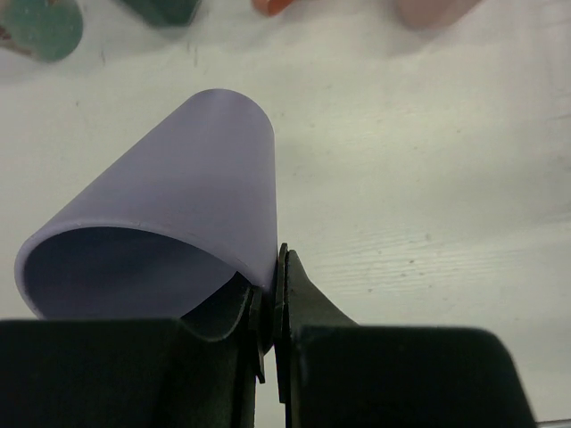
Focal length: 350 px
- pixel (364, 135) ↔ pixel (108, 281) distance (cm): 26.5
- pixel (308, 20) camera distance (cm): 32.4
- distance from camera to pixel (108, 281) (cm): 13.5
- pixel (81, 392) depth estimate (cm): 3.2
- pixel (45, 206) depth (from camera) (cm): 35.2
- pixel (182, 221) z-depth (cm): 9.6
